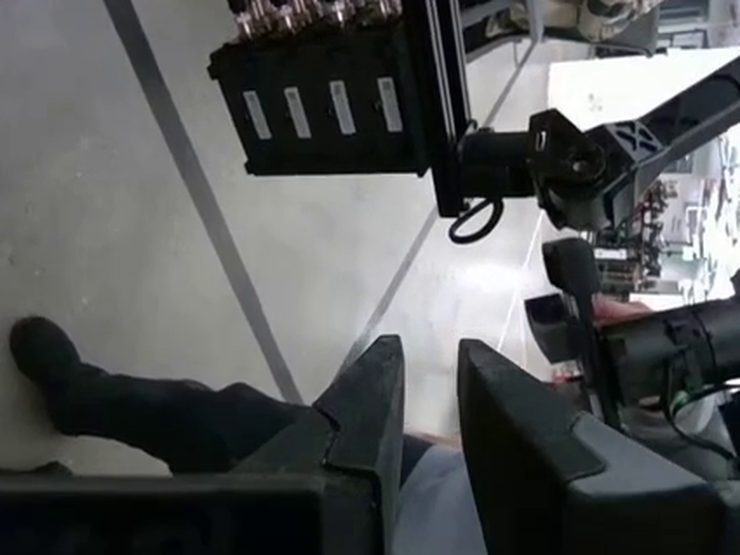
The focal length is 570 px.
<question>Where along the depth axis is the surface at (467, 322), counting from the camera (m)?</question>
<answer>3.395 m</answer>
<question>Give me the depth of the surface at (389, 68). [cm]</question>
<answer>42.9 cm</answer>
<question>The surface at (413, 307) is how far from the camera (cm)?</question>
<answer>267.2 cm</answer>
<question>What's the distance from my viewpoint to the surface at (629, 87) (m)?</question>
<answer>5.157 m</answer>
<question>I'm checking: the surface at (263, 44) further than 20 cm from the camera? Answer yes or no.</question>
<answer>yes</answer>
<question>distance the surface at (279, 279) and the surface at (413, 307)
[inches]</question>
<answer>41.6 in</answer>
